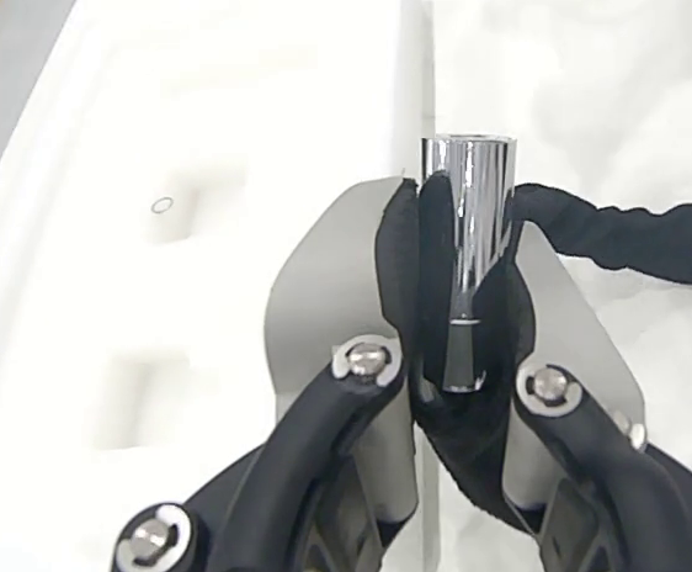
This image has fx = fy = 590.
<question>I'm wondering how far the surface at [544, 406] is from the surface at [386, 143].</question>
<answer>~0.189 metres.</answer>
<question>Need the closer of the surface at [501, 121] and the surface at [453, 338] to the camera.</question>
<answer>The surface at [453, 338].</answer>
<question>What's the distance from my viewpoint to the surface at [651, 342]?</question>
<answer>~0.205 metres.</answer>
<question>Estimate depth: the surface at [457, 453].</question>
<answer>~0.111 metres.</answer>
